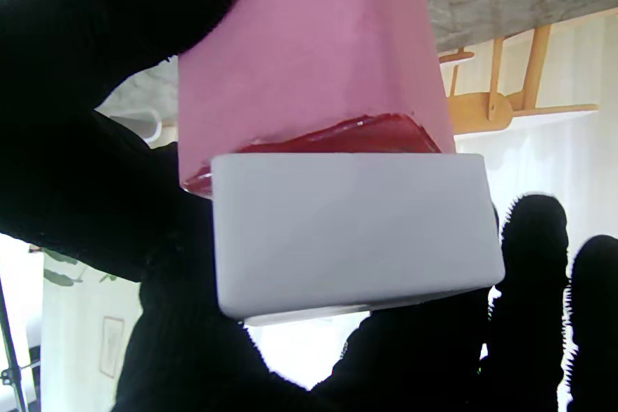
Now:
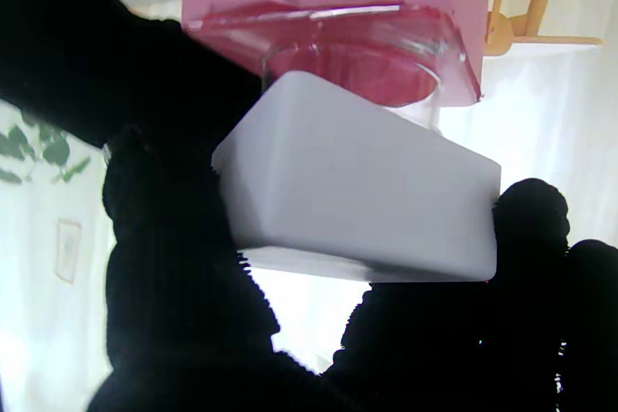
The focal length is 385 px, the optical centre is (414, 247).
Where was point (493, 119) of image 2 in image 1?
[501, 187]
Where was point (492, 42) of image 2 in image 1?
[494, 118]
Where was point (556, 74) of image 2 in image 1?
[558, 141]
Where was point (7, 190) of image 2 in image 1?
[59, 293]
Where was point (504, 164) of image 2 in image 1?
hidden
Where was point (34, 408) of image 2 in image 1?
out of view
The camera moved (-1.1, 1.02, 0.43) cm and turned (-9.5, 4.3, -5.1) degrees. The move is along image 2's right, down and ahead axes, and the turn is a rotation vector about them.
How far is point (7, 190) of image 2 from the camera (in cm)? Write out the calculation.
Match in image 1: (59, 293)
Lens distortion: too large to triangulate
Estimated depth ≈ 87.0 cm
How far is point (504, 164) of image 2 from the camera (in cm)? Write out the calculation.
Match in image 1: hidden, so can't triangulate
Estimated depth ≈ 43.2 cm
